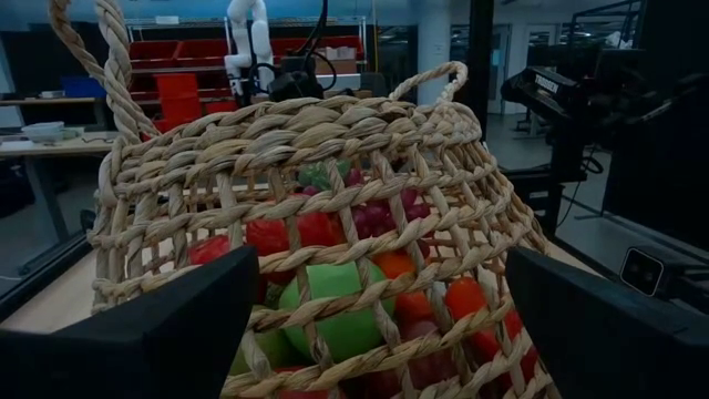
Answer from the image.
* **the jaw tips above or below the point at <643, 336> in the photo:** above
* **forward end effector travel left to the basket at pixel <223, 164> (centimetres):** 5.2
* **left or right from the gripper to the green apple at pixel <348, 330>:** left
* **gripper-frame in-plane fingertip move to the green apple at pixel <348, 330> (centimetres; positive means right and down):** -1.4, 4.6
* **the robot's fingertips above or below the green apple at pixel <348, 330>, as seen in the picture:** above
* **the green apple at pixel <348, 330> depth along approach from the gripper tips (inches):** 1.0
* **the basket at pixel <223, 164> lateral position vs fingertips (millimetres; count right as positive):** -67
